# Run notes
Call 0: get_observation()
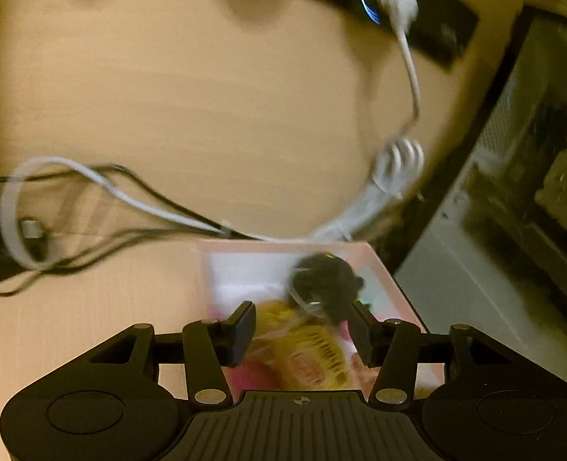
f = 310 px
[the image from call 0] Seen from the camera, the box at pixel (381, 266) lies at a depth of 0.319 meters.
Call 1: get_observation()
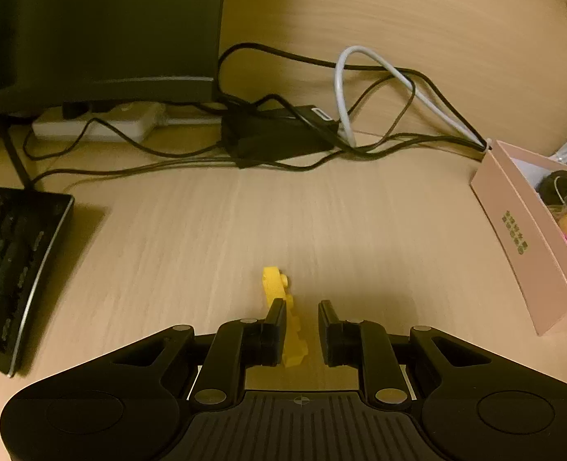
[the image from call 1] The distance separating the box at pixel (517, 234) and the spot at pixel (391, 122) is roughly 0.194 meters.
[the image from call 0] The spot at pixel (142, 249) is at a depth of 0.325 meters.
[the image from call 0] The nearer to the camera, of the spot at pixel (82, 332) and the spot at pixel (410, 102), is the spot at pixel (82, 332).
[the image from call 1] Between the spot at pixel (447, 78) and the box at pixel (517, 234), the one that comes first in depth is the box at pixel (517, 234).
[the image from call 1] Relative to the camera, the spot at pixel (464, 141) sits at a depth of 0.340 meters.
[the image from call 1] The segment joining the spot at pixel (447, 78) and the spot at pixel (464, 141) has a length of 0.093 meters.
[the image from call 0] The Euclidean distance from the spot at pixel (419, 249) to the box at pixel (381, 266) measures 0.069 meters.
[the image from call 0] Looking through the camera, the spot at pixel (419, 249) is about 0.350 meters away.
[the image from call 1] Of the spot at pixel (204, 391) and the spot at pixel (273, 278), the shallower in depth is the spot at pixel (204, 391).
